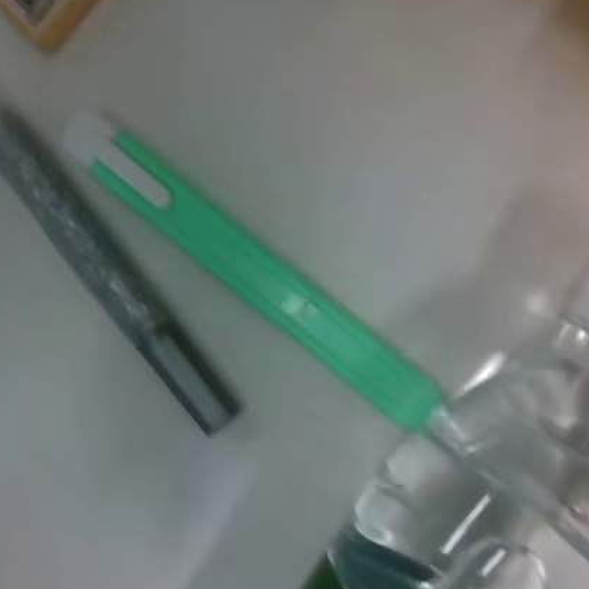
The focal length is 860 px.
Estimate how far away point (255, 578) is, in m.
0.237
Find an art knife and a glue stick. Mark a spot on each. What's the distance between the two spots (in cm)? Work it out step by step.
Art knife: pixel (262, 290), depth ~ 22.8 cm
Glue stick: pixel (103, 290), depth ~ 23.8 cm
Difference across the image ~ 4.3 cm
Depth difference = 23.8 - 22.8 = 1.0 cm
Total distance = sqrt(difference across the image**2 + depth difference**2) = sqrt(4.3**2 + 1.0**2) = 4.4 cm
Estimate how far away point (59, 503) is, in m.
0.252
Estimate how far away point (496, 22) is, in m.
0.218
